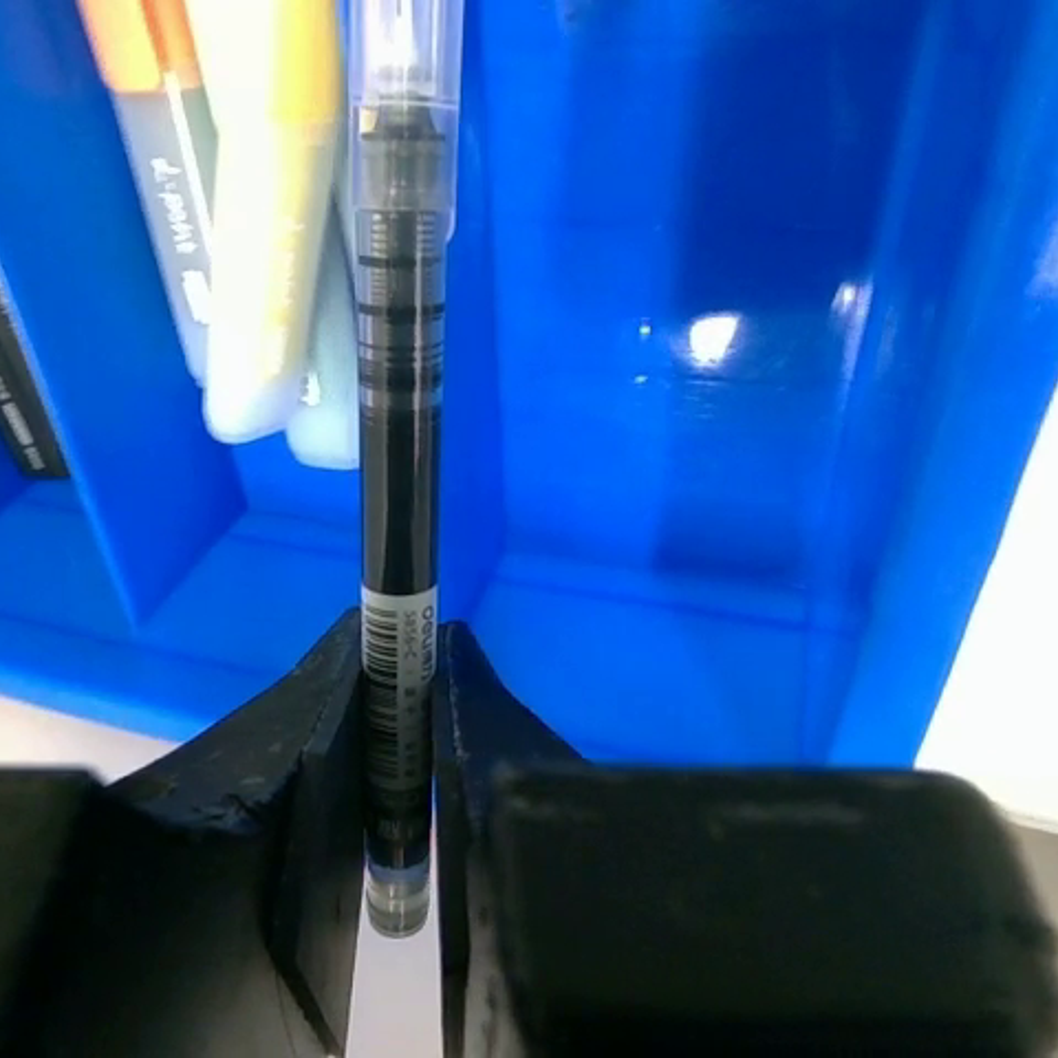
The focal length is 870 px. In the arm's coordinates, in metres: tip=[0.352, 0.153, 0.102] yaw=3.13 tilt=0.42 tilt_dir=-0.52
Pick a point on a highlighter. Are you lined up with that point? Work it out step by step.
Highlighter: at (272, 56)
Spot straight below the gripper: (544, 404)
Offset right in the image ≈ -0.041 m
Offset up in the image ≈ 0.080 m
Image right, in the arm's axes = (cos(yaw), sin(yaw)) = (cos(3.13), sin(3.13)) = (-1.000, 0.012)
Image up, in the arm's axes = (-sin(yaw), cos(yaw)) = (-0.012, -1.000)
Move = offset right × image right + offset up × image up = -0.041 × (-1.000, 0.012) + 0.080 × (-0.012, -1.000) = (0.040, -0.080) m
Target = tip + move = (0.352, 0.153) + (0.040, -0.080) = (0.392, 0.073) m
Distance to move = √(0.040² + (-0.080)²) = 0.089 m
Lined up (within 0.02 m)? 0.089 ≥ 0.02, so no
